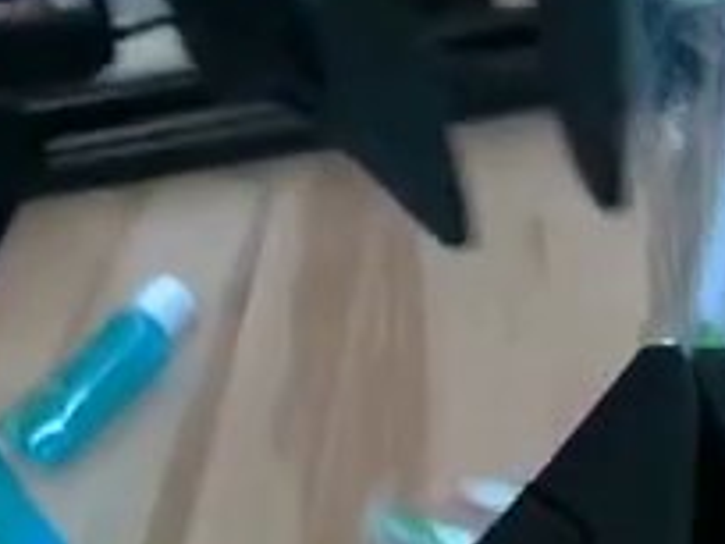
### Would the point at (616, 520) be more than 3 centimetres from the camera in this shot? Write 1 for yes and 0 for no.
1

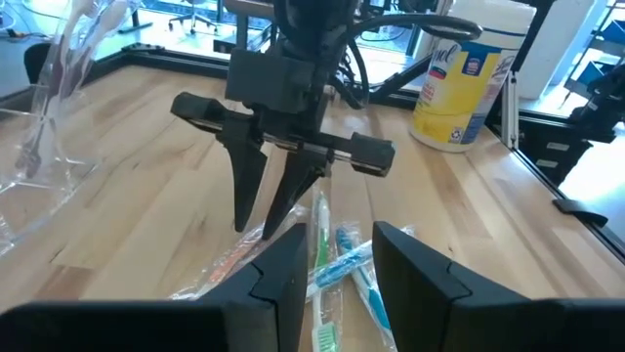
### Would the point at (256, 188) be more than 20 centimetres from the camera in this shot? Write 1 for yes and 0 for no.
1

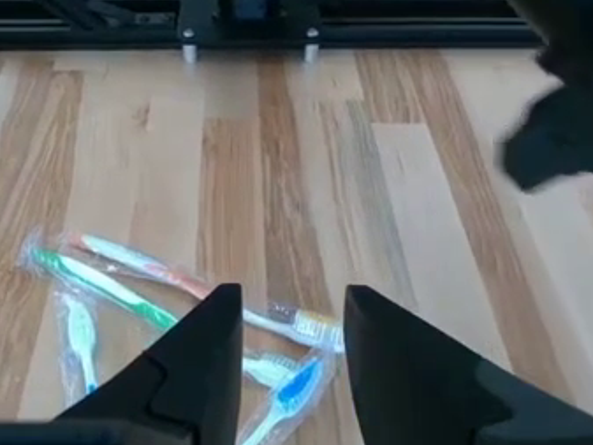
### Would the point at (530, 220) be more than 20 centimetres from the camera in this shot? Write 1 for yes and 0 for no.
1

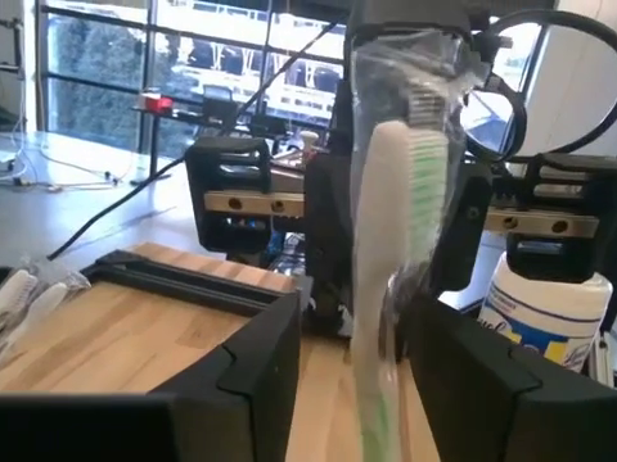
### Would the point at (539, 358) be more than 3 centimetres from the camera in this shot? Write 1 for yes and 0 for no.
1

